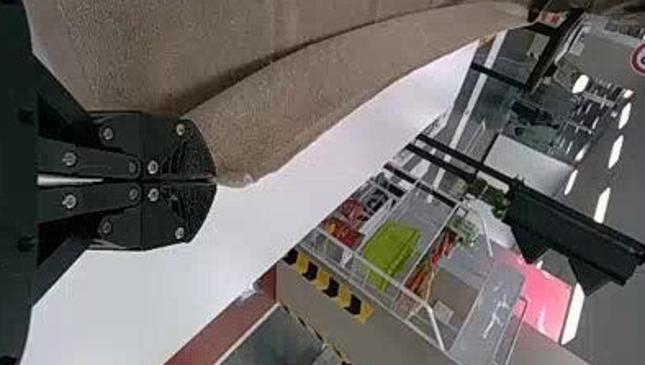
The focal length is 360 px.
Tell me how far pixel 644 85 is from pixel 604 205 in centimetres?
221.0

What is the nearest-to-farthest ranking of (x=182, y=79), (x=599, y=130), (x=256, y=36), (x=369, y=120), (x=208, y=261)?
(x=182, y=79), (x=256, y=36), (x=208, y=261), (x=369, y=120), (x=599, y=130)

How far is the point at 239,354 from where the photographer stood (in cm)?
315.1

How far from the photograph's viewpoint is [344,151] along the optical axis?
654 mm

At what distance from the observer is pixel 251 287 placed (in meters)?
2.227

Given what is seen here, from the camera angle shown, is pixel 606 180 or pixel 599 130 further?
pixel 599 130

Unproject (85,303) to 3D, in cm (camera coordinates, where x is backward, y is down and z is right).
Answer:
(-35.2, 11.8, -23.0)

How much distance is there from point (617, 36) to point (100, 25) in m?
7.973

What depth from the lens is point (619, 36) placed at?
5.801 meters

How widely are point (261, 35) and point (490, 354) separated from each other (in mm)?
1916

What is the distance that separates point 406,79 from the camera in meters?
0.716

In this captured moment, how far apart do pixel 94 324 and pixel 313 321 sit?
2654 millimetres

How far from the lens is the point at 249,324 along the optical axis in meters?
2.955

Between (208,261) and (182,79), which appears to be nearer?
(182,79)

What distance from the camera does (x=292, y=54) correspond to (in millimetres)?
373

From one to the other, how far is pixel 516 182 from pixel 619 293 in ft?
10.046

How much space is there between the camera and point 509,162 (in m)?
10.024

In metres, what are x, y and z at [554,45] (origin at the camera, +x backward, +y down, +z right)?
(-1.755, -0.704, 1.185)

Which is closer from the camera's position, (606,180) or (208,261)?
(208,261)

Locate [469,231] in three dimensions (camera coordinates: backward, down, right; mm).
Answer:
(-1998, 280, 836)

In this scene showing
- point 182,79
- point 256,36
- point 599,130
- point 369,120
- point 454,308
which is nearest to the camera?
point 182,79

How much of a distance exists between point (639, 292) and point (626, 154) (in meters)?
4.483

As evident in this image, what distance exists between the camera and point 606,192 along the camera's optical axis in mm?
6505
